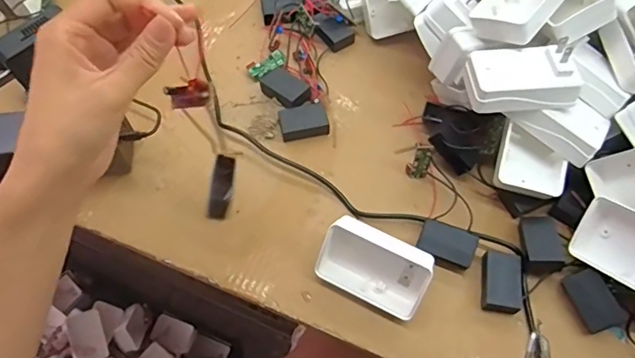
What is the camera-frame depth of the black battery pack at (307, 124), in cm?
50.9
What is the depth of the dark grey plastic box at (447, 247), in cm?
44.5
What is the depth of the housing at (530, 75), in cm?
42.8
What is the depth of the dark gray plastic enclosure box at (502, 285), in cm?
43.1
